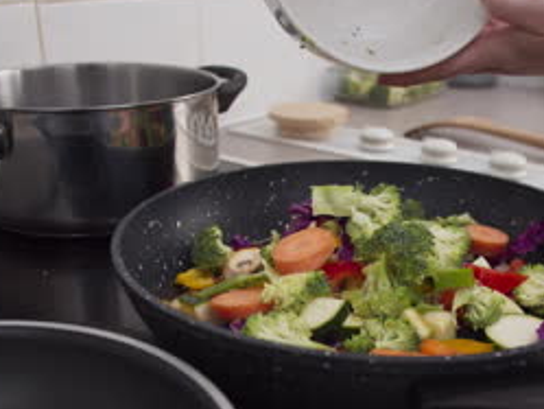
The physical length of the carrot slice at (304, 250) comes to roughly four centimetres.
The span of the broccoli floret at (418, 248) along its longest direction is seven centimetres.
